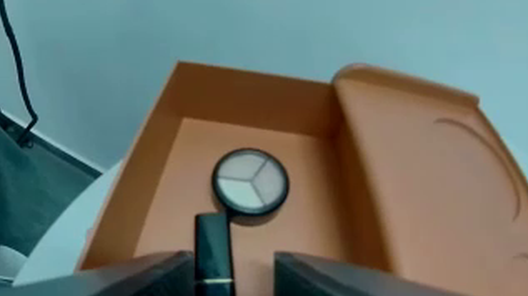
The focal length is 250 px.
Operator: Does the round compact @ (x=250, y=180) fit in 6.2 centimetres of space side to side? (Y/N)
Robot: Y.
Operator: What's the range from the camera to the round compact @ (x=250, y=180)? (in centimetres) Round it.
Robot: I'd say 16 centimetres.
